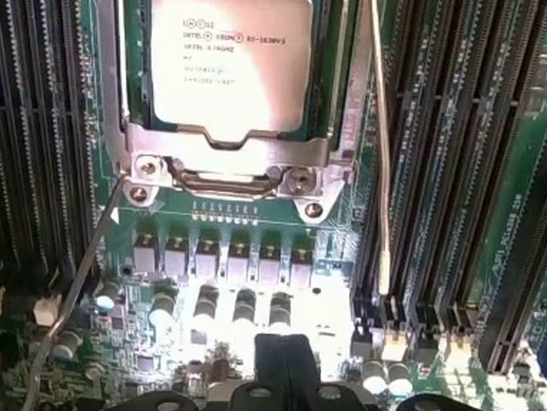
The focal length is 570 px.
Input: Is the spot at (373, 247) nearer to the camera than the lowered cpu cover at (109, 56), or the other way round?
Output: Looks like the lowered cpu cover at (109, 56).
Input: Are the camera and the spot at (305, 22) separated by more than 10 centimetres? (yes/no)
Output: yes
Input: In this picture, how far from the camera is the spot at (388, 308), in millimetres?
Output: 187 millimetres or so.
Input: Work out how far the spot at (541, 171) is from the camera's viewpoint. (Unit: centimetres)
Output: That's 16.7 centimetres.
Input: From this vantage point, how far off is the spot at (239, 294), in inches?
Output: That's 7.7 inches.
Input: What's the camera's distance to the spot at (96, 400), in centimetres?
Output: Maybe 22.8 centimetres.
